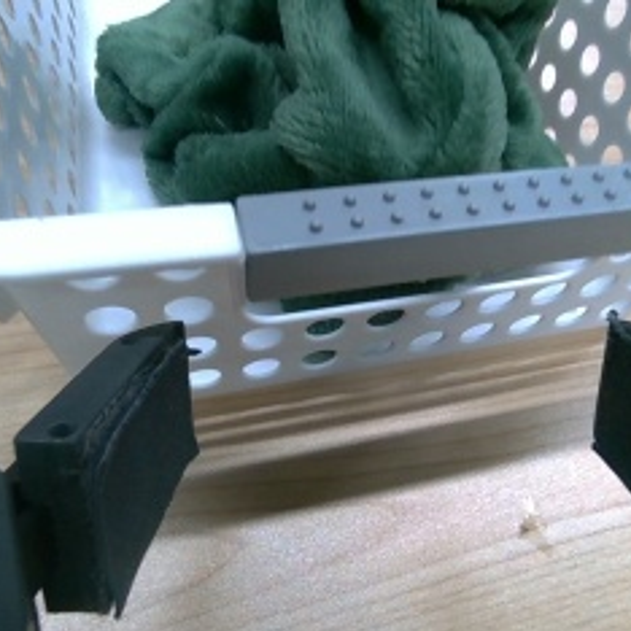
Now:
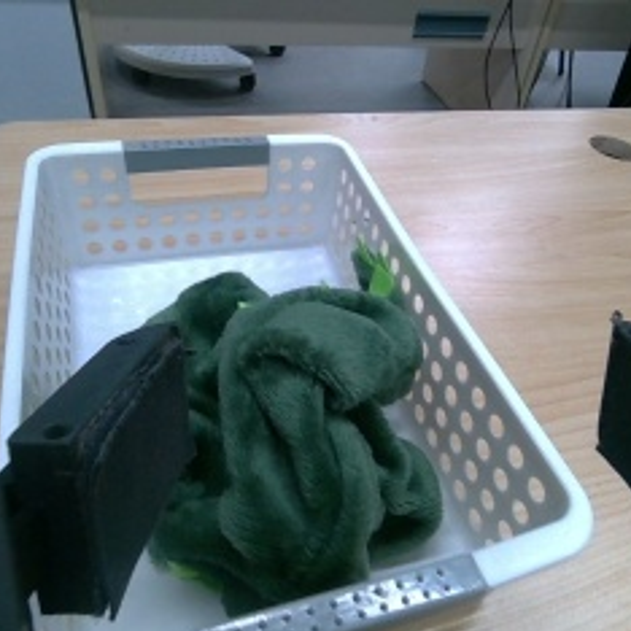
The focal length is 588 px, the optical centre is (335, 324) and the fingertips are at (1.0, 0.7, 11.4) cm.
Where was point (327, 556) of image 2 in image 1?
[441, 167]
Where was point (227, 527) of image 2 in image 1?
[288, 127]
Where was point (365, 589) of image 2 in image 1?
[512, 179]
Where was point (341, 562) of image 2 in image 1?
[462, 168]
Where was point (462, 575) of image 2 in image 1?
out of view
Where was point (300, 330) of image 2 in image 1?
out of view
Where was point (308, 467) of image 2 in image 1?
[412, 42]
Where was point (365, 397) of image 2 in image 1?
[481, 4]
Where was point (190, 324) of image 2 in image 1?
out of view
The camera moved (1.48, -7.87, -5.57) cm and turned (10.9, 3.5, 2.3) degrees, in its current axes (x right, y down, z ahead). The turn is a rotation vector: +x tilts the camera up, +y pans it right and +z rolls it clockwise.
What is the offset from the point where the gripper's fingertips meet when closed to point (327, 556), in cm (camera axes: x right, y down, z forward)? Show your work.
In image 1: (441, 167)
Lens distortion: small
Without the rotation = (441, 167) rotated by (-10.9, -3.5, -2.3) degrees = (398, 280)
Parallax in y = 280 - 556 = -276 px
Pixels from centre = 280 - 324 = -44 px
Depth = (focal length * move down - pixels from centre * move ahead) / parallax = (588 * (-7.87) - (-44) * (-5.57)) / (-276) = (-4627.56 - 245.08) / (-276) = -4872.64 / (-276) = 17.7 cm
Right of the camera = (x - centre x) * depth / focal length = (327 - 335) * 17.7 / 588 = -0.2 cm
Down from the camera = (y - centre y) * depth / focal length = (556 - 324) * 17.7 / 588 = 7.0 cm
Offset = (right, down, depth) - fingertips = (-0.2, 7.0, 17.7) - (1.0, 0.7, 11.4) = (-1.2, 6.3, 6.3) cm
Would the fingertips close on that exact spot? no
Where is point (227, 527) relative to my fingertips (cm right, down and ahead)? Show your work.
In image 1: (288, 127)
Lens distortion: small
Without the rotation = (288, 127) rotated by (-10.9, -3.5, -2.3) degrees = (249, 247)
Parallax in y = 247 - 527 = -280 px
Pixels from centre = 247 - 324 = -77 px
Depth = (focal length * move down - pixels from centre * move ahead) / parallax = (588 * (-7.87) - (-77) * (-5.57)) / (-280) = (-4627.56 - 428.89) / (-280) = -5056.45 / (-280) = 18.1 cm
Right of the camera = (x - centre x) * depth / focal length = (227 - 335) * 18.1 / 588 = -3.3 cm
Down from the camera = (y - centre y) * depth / focal length = (527 - 324) * 18.1 / 588 = 6.2 cm
Offset = (right, down, depth) - fingertips = (-3.3, 6.2, 18.1) - (1.0, 0.7, 11.4) = (-4.3, 5.5, 6.7) cm
Would the fingertips close on that exact spot? no
